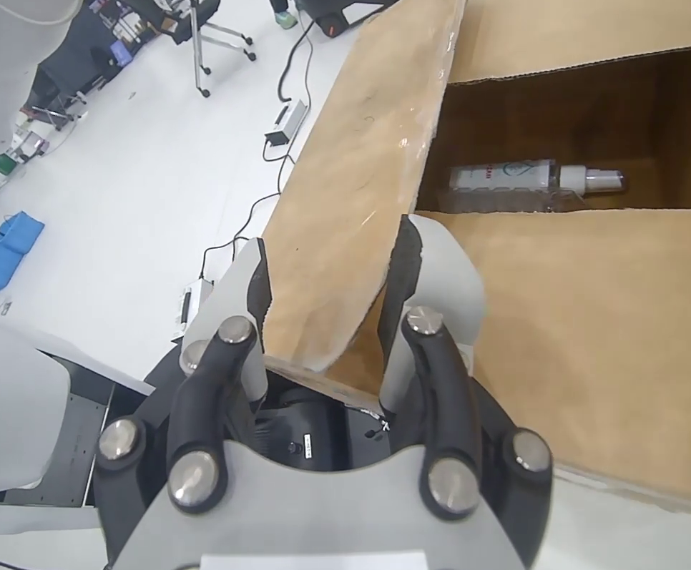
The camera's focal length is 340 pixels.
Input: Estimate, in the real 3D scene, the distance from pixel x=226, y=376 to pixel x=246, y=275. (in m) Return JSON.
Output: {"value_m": 0.041}
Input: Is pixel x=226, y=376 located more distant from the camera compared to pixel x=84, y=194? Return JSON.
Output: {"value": false}
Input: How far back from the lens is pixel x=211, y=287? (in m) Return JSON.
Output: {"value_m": 1.362}
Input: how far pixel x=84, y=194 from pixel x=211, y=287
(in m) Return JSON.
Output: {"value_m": 1.922}
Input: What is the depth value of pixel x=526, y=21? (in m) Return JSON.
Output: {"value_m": 0.189}
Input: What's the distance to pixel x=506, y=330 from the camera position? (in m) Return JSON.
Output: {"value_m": 0.144}
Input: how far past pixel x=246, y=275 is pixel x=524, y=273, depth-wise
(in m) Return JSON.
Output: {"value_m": 0.044}
